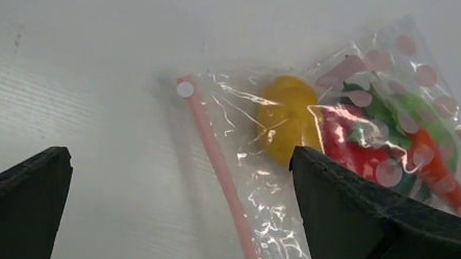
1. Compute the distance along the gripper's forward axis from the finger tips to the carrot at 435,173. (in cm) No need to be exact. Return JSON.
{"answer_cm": 13}
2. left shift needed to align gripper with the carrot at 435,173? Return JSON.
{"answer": false}
